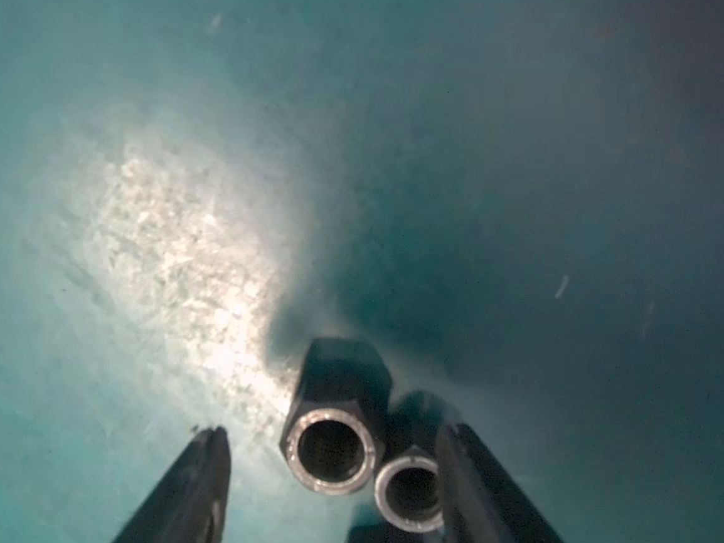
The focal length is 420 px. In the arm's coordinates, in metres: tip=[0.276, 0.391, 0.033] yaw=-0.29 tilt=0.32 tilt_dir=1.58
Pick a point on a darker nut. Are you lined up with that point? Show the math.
Darker nut: pixel (334, 446)
Spot straight below the gripper: (326, 447)
Offset right in the image ≈ 0.002 m
Offset up in the image ≈ -0.002 m
Image right, in the arm's axes = (cos(yaw), sin(yaw)) = (cos(-0.29), sin(-0.29)) = (0.958, -0.286)
Image up, in the arm's axes = (-sin(yaw), cos(yaw)) = (0.286, 0.958)
Move = offset right × image right + offset up × image up = 0.002 × (0.958, -0.286) + (-0.002) × (0.286, 0.958) = (0.001, -0.002) m
Goal = tip + move = (0.276, 0.391) + (0.001, -0.002) = (0.277, 0.389) m
Distance to move = √(0.001² + (-0.002)²) = 0.002 m
Lined up (within 0.02 m)? 0.002 < 0.02, so yes
